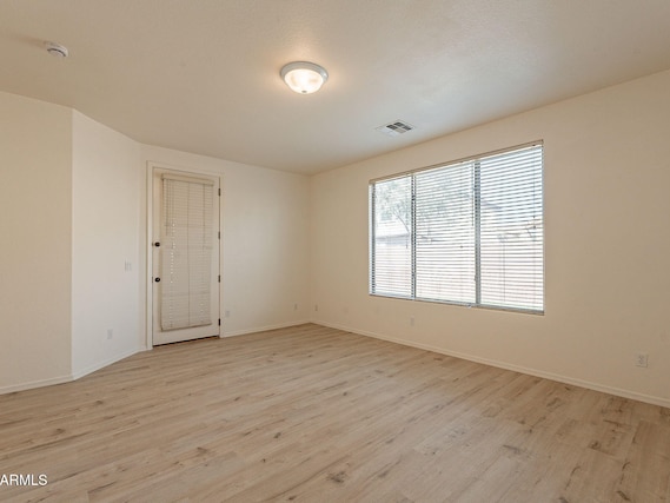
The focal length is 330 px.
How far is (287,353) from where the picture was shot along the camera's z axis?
4349mm

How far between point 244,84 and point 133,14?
97cm

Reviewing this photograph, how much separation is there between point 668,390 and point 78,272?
5669 mm

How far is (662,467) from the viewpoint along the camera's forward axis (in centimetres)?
195

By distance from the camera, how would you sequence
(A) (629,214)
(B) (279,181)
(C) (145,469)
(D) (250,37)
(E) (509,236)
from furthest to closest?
1. (B) (279,181)
2. (E) (509,236)
3. (A) (629,214)
4. (D) (250,37)
5. (C) (145,469)

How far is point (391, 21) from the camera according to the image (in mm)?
2190

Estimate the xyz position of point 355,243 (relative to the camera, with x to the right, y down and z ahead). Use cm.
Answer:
(34, -14, 557)

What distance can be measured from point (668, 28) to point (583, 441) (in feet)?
9.50

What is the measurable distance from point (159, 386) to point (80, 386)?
78 centimetres

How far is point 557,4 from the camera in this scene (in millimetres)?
2028

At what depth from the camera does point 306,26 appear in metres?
2.24

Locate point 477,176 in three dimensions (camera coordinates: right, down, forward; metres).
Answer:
(1.74, -0.92, 4.00)

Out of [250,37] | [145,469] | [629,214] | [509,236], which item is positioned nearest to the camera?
[145,469]

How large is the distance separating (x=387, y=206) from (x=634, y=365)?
11.0 ft

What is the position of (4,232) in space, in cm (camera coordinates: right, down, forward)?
(-311, -18, 313)

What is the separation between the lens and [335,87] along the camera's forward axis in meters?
3.05

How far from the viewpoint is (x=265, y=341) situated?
5.03 meters

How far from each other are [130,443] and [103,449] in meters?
0.15

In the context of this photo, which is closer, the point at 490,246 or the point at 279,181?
the point at 490,246

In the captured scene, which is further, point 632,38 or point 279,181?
point 279,181

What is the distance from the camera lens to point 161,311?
477cm

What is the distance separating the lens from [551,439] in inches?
88.7
